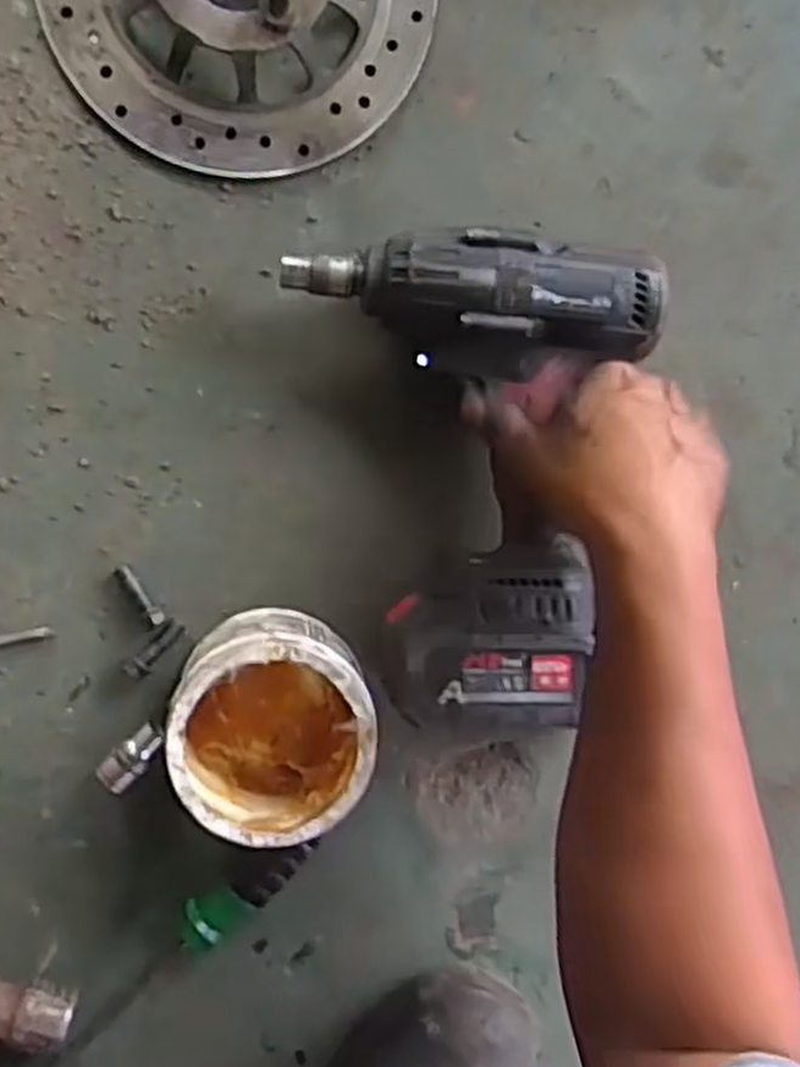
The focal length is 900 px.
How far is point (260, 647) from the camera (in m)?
0.437
